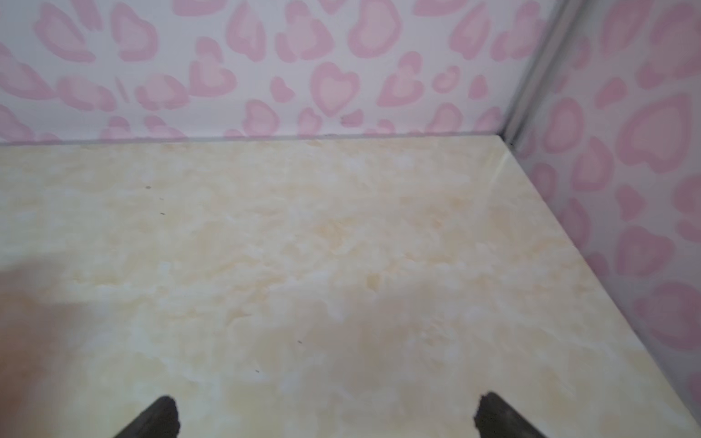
Judge whether the spot at (299, 217) lies more than 90cm away from the camera. no
Guess how far the spot at (69, 178) is from the lens. Reply in plain English. Looking through the camera, the spot at (69, 178) is about 37.8cm away.
I'd like to know the distance between the spot at (537, 103) and the spot at (544, 175). Reply in plain English. Between the spot at (537, 103) and the spot at (544, 175), the distance is 10.3cm.
